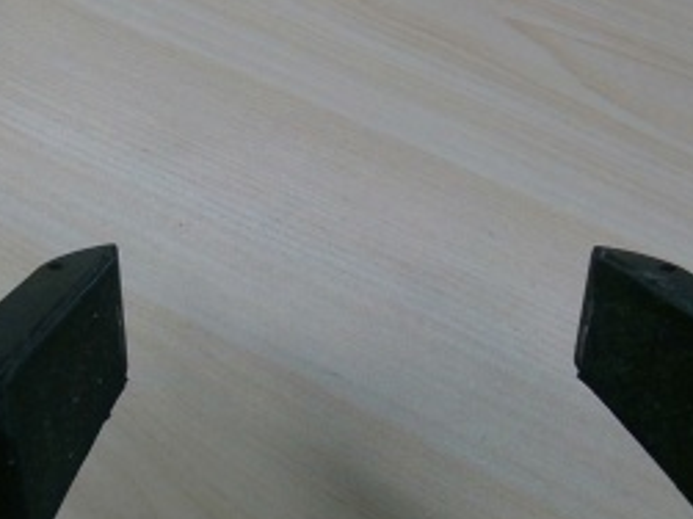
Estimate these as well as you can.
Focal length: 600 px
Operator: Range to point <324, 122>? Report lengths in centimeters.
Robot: 19.0 cm
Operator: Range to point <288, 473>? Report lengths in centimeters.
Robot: 14.3 cm
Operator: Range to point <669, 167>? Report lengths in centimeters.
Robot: 20.0 cm
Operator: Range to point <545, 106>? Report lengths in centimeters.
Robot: 20.4 cm
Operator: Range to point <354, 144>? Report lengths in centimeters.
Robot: 18.7 cm
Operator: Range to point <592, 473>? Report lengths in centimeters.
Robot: 15.3 cm
